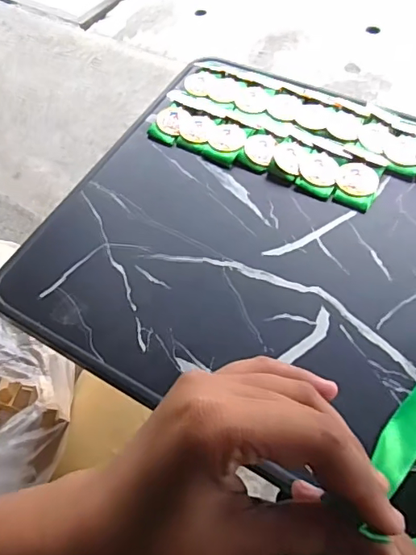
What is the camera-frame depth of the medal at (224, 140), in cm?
51.8
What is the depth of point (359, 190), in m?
0.475
